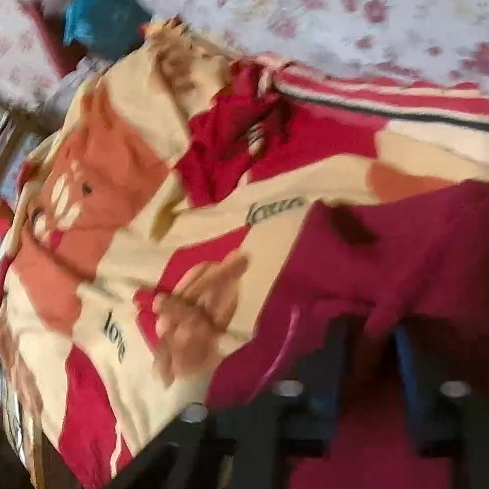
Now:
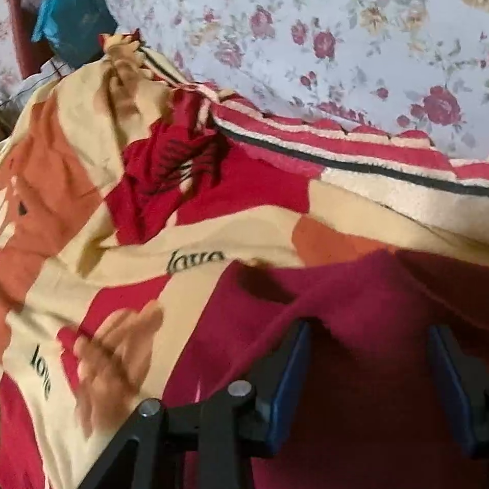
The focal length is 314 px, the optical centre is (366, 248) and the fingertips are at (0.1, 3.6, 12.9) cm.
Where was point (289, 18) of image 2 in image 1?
out of view
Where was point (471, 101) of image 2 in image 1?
out of view
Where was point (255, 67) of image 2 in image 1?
[310, 35]
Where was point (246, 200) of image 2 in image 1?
[318, 152]
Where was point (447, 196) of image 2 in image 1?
out of view
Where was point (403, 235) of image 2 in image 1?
[466, 174]
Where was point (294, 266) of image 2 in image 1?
[374, 203]
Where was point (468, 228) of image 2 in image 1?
out of view
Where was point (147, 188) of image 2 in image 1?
[216, 153]
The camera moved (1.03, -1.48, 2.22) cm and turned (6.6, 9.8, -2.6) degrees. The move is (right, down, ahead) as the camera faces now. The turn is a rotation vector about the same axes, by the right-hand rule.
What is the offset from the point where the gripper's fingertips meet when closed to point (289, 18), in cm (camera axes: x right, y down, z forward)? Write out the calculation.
Match in image 1: out of view, so can't triangulate
Depth ≈ 18.6 cm
Right of the camera ≈ -5.8 cm
Down from the camera ≈ -17.5 cm
Offset = (right, down, depth) − fingertips = (-5.8, -17.5, 18.6) − (0.1, 3.6, 12.9) = (-5.9, -21.1, 5.7) cm
Between the fingers? no
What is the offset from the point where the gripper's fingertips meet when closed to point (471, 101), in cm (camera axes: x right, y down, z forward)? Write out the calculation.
Match in image 1: out of view, so can't triangulate
Depth ≈ 16.4 cm
Right of the camera ≈ 6.2 cm
Down from the camera ≈ -8.7 cm
Offset = (right, down, depth) − fingertips = (6.2, -8.7, 16.4) − (0.1, 3.6, 12.9) = (6.1, -12.3, 3.5) cm
Between the fingers? no
